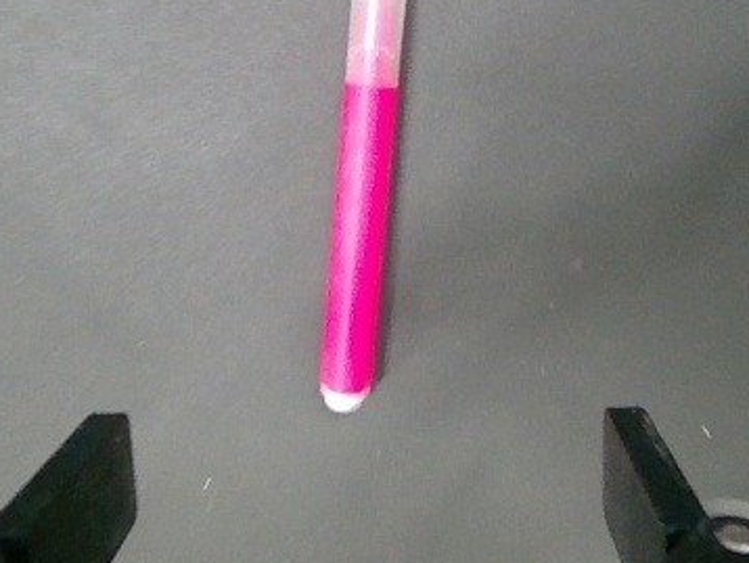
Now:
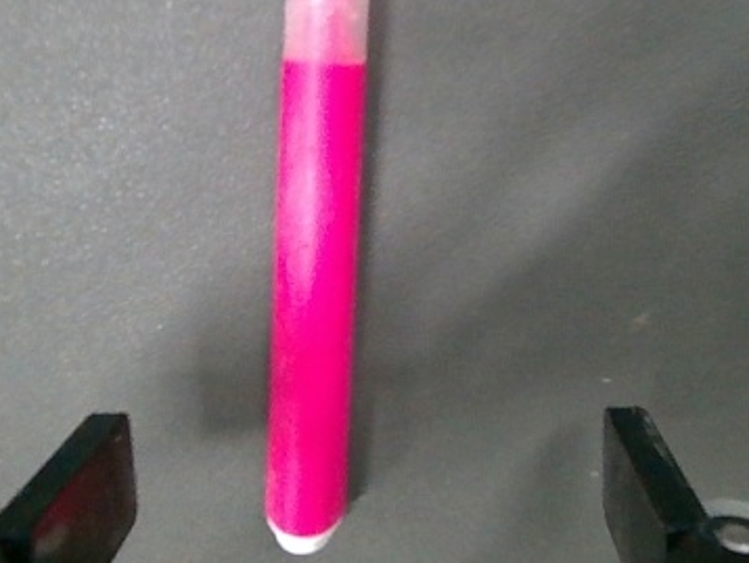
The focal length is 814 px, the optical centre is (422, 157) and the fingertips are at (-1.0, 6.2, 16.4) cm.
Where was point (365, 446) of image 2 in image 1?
[388, 341]
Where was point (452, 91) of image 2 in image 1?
[455, 107]
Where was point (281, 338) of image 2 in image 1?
[336, 262]
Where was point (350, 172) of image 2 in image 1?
[386, 157]
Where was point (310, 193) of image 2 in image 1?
[359, 170]
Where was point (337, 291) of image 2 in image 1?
[376, 236]
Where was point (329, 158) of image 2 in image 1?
[374, 147]
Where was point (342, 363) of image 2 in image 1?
[375, 282]
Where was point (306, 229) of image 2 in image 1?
[356, 193]
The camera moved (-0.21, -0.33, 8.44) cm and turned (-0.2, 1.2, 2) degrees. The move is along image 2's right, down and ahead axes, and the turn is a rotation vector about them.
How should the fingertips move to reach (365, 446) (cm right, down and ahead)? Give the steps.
Same point in image 1: (388, 341)
Lens distortion: small
Without the rotation = (388, 341) rotated by (0.2, -1.2, -2) degrees = (377, 340)
Parallax in y = 340 - 446 = -106 px
Pixels from centre = 340 - 157 = 183 px
Depth = (focal length * move down - pixels from centre * move ahead) / parallax = (814 * (-0.33) - 183 * 8.44) / (-106) = (-268.62 - 1544.52) / (-106) = -1813.14 / (-106) = 17.1 cm
Right of the camera = (x - centre x) * depth / focal length = (365 - 422) * 17.1 / 814 = -1.2 cm
Down from the camera = (y - centre y) * depth / focal length = (446 - 157) * 17.1 / 814 = 6.1 cm
Offset = (right, down, depth) - fingertips = (-1.2, 6.1, 17.1) - (-1.0, 6.2, 16.4) = (-0.2, -0.1, 0.7) cm
Between the fingers? maybe
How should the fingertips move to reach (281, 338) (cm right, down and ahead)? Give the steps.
Same point in image 1: (336, 262)
Lens distortion: small
Without the rotation = (336, 262) rotated by (0.2, -1.2, -2) degrees = (322, 263)
Parallax in y = 263 - 338 = -75 px
Pixels from centre = 263 - 157 = 106 px
Depth = (focal length * move down - pixels from centre * move ahead) / parallax = (814 * (-0.33) - 106 * 8.44) / (-75) = (-268.62 - 894.64) / (-75) = -1163.26 / (-75) = 15.5 cm
Right of the camera = (x - centre x) * depth / focal length = (281 - 422) * 15.5 / 814 = -2.7 cm
Down from the camera = (y - centre y) * depth / focal length = (338 - 157) * 15.5 / 814 = 3.4 cm
Offset = (right, down, depth) - fingertips = (-2.7, 3.4, 15.5) - (-1.0, 6.2, 16.4) = (-1.7, -2.8, -0.9) cm
Between the fingers? no
